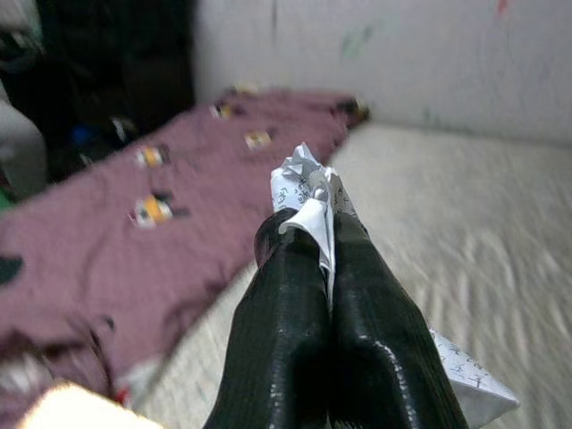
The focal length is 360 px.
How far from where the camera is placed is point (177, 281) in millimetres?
606

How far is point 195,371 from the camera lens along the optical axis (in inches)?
19.87

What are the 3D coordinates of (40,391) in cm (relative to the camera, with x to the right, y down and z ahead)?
(-29.7, 21.7, 44.9)

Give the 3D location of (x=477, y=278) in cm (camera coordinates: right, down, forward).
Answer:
(34.2, 11.5, 64.2)

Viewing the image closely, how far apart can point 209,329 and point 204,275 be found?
0.307 ft

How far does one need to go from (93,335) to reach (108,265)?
0.547ft

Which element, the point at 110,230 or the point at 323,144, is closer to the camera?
the point at 110,230

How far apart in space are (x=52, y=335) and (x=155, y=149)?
2.397ft

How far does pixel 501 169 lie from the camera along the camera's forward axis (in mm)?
982

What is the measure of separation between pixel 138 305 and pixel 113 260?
152 millimetres

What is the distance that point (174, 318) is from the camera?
1.797 ft

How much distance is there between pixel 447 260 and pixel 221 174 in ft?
1.874

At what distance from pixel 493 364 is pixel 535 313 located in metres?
0.140

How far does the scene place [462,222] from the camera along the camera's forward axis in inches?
30.98

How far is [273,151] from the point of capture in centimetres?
103.7

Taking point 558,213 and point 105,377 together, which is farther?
point 558,213

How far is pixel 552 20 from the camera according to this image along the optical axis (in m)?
0.983

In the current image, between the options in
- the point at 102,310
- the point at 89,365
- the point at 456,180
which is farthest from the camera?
the point at 456,180

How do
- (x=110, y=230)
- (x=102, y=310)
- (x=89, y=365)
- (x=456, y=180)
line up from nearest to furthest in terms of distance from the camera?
1. (x=89, y=365)
2. (x=102, y=310)
3. (x=110, y=230)
4. (x=456, y=180)

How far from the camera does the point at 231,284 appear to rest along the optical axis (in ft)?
2.100

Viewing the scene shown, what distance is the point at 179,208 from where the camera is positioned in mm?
823

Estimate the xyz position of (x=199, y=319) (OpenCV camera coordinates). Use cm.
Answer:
(-13.3, 16.8, 57.7)

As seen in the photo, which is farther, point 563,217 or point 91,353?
point 563,217
